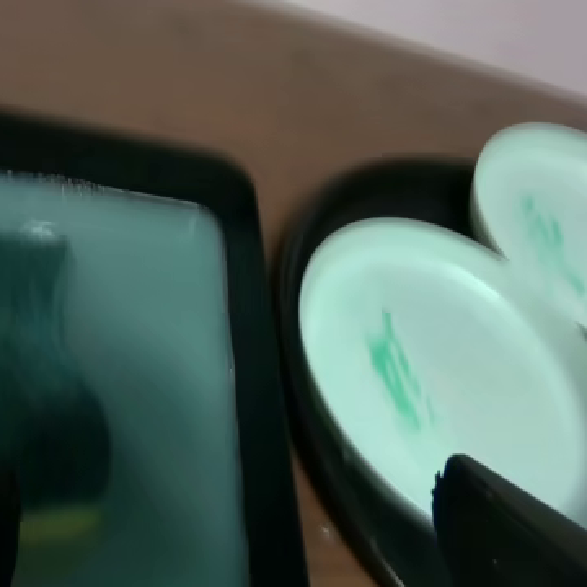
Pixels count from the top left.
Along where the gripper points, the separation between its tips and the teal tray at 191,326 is 14.4 cm.
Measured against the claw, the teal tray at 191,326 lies left.
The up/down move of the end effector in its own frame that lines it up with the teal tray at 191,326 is 5.0 cm down.
